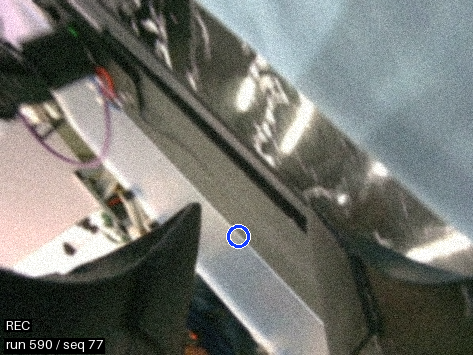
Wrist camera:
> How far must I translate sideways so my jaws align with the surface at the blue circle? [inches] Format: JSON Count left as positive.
{"left_in": 0.8}
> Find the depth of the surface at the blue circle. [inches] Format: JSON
{"answer_in": 15.6}
